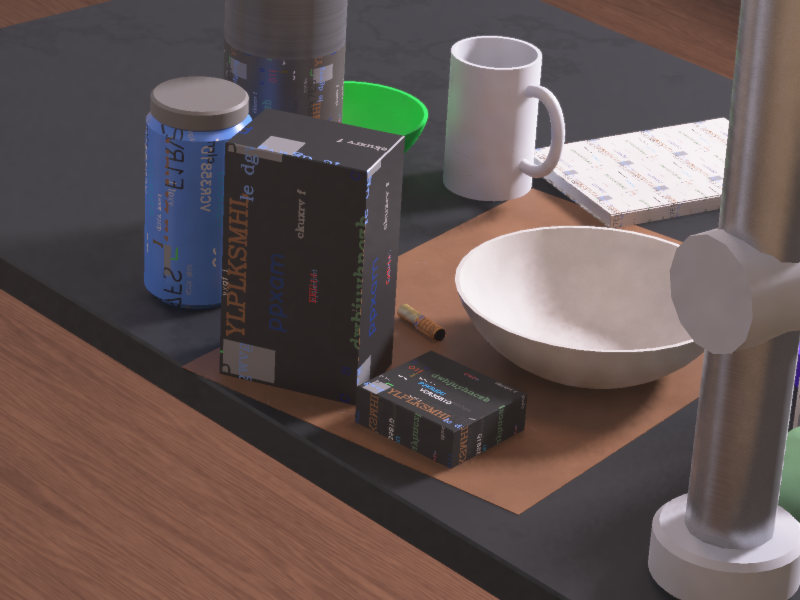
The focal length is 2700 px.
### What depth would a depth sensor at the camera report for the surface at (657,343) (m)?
about 1.88 m

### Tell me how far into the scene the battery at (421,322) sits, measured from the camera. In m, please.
about 1.89 m

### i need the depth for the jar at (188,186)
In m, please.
about 1.86 m

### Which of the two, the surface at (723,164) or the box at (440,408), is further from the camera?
the surface at (723,164)

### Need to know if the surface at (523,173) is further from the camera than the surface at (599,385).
yes

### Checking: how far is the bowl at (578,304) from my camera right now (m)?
about 1.92 m

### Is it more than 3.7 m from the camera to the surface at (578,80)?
no

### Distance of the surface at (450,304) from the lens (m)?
about 1.93 m

